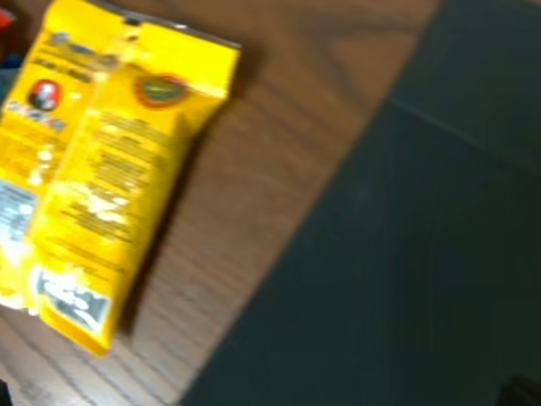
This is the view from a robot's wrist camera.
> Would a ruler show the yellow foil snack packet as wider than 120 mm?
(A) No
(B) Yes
A
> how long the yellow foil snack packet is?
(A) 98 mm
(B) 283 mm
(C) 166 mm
C
